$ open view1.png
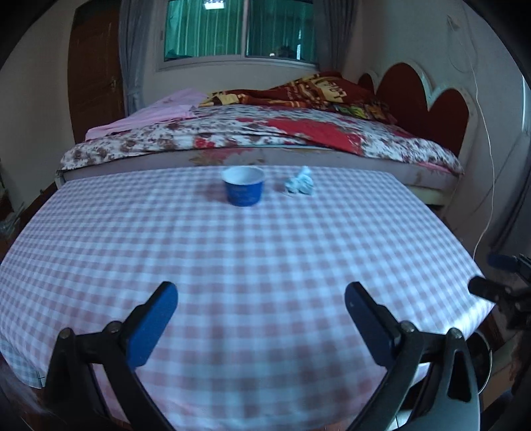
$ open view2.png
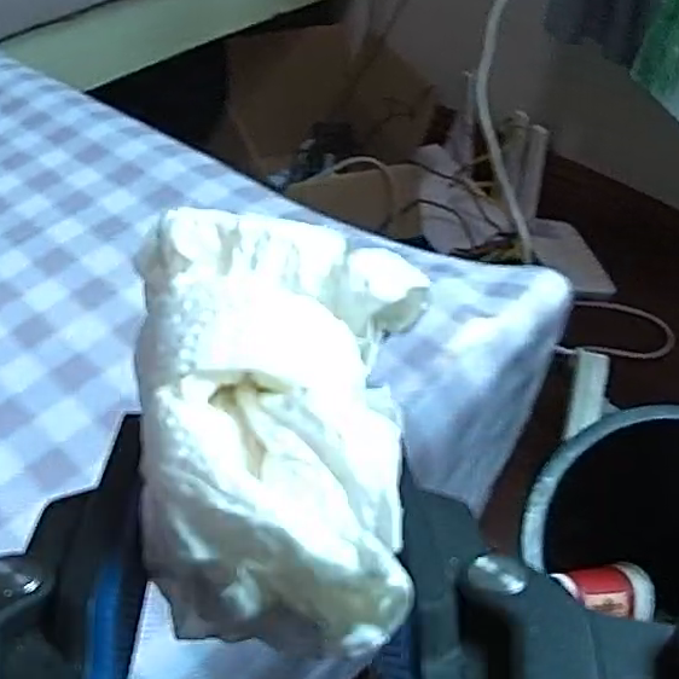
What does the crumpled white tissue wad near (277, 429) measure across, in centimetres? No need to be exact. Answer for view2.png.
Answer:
3 centimeters
